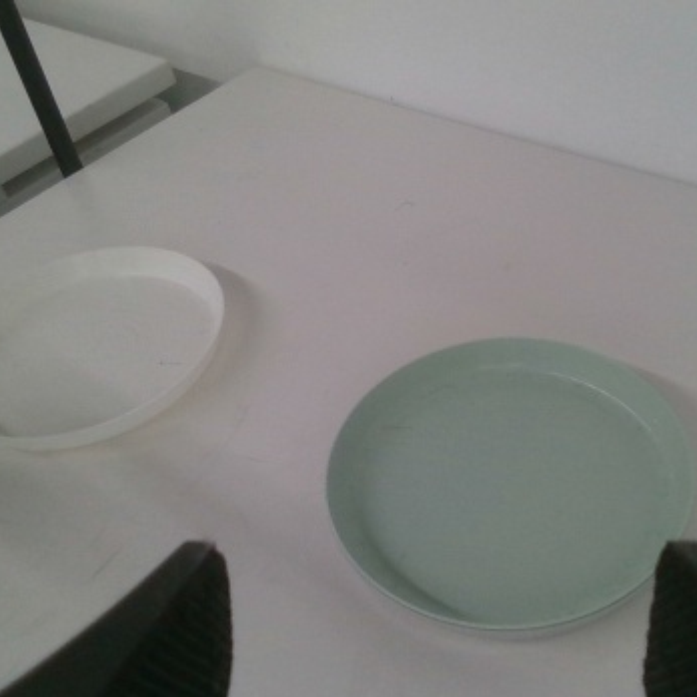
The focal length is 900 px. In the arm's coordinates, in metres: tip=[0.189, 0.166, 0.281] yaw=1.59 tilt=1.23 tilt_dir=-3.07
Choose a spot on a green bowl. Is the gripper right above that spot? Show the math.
Green bowl: at (511, 481)
Where the gripper would land: below the image
Gap right in the image ≈ 0.017 m
Gap up in the image ≈ 0.252 m
Image right, in the arm's axes = (cos(yaw), sin(yaw)) = (cos(1.59), sin(1.59)) = (-0.019, 1.000)
Image up, in the arm's axes = (-sin(yaw), cos(yaw)) = (-1.000, -0.019)
Move = gap right × image right + gap up × image up = 0.017 × (-0.019, 1.000) + 0.252 × (-1.000, -0.019) = (-0.252, 0.012) m
Goal = tip + move = (0.189, 0.166) + (-0.252, 0.012) = (-0.063, 0.178) m
Length of the move = √((-0.252)² + 0.012²) = 0.252 m
Lined up (within 0.02 m)? 0.252 ≥ 0.02, so no
